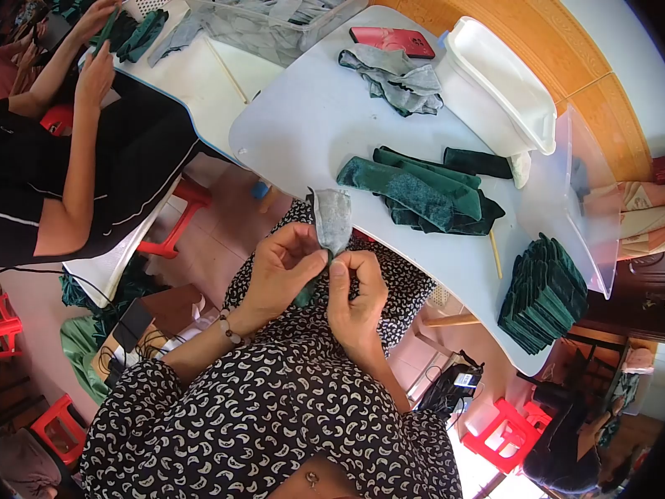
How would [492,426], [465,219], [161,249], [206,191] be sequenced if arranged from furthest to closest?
1. [492,426]
2. [206,191]
3. [161,249]
4. [465,219]

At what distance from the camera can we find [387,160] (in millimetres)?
328

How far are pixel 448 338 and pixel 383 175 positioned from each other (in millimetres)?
1077

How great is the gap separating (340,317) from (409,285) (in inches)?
14.27

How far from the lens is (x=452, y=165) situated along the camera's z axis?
363 mm

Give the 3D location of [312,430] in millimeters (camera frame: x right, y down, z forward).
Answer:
(-14, 159, 183)

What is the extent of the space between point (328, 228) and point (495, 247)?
1.029ft

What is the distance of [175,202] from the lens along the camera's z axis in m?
0.812

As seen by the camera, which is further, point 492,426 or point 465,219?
point 492,426

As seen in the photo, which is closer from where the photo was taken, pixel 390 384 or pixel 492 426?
pixel 390 384

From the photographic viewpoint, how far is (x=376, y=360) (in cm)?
31.4

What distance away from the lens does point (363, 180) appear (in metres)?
0.329

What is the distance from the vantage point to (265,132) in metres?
0.317

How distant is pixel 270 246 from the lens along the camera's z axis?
0.887ft

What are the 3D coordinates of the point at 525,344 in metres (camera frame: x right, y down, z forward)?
(0.389, 0.189, 0.377)

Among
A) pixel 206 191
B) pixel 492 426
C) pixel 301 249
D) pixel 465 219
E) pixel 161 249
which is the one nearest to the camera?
pixel 301 249

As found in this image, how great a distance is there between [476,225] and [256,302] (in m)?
0.340

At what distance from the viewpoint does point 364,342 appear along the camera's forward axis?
29.0cm

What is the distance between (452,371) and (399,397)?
1.850ft

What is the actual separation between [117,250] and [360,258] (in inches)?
25.85

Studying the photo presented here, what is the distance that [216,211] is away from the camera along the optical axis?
0.956m

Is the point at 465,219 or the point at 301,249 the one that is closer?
the point at 301,249

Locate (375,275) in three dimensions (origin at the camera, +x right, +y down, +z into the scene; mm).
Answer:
(47, 28, 278)
